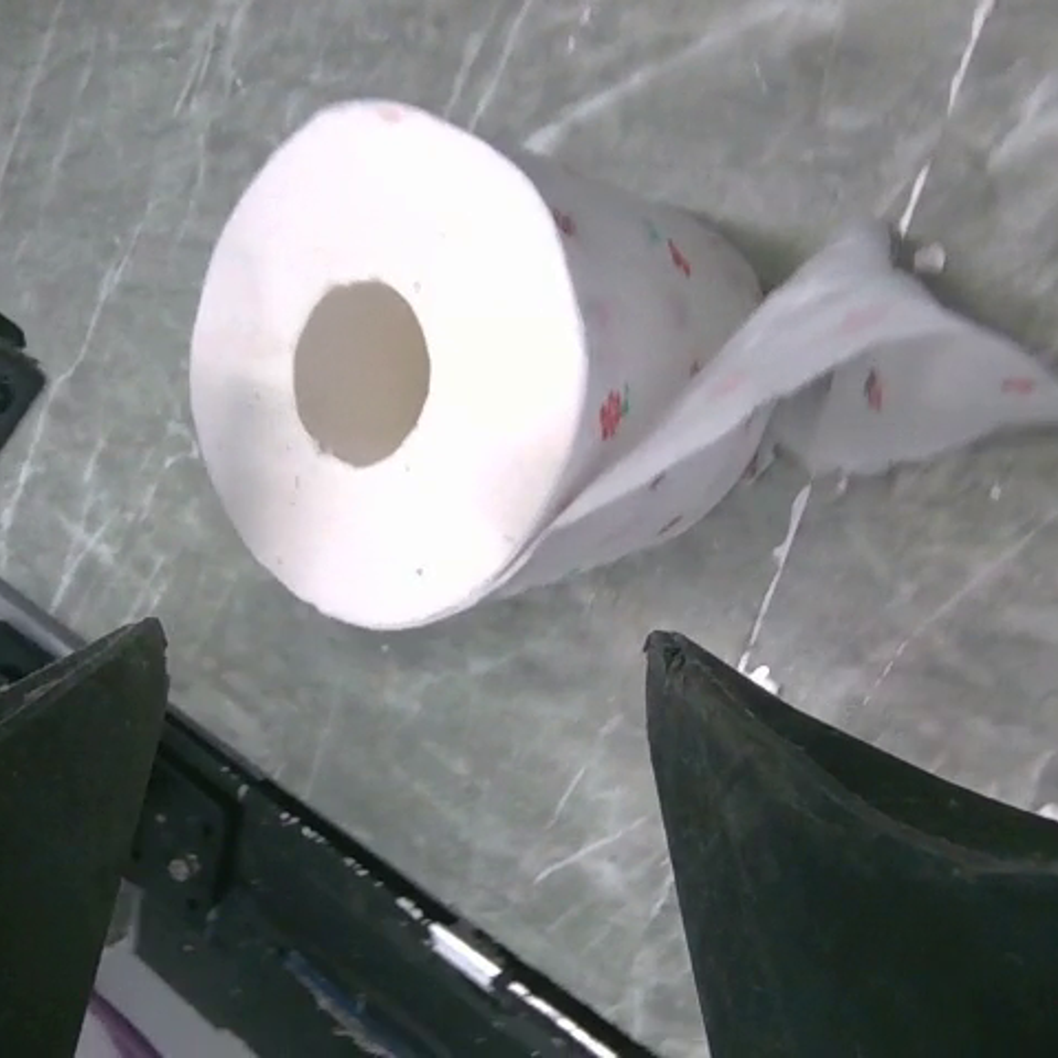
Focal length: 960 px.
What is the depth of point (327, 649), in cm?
37.7
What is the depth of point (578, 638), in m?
0.310
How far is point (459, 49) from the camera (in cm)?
31.3
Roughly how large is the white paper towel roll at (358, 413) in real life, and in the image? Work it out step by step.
True size ≈ 11.0 cm
Opposite edges: (247, 545), (565, 170)
Size in the image = √((565 − 247)² + (545 − 170)²) = 492 px
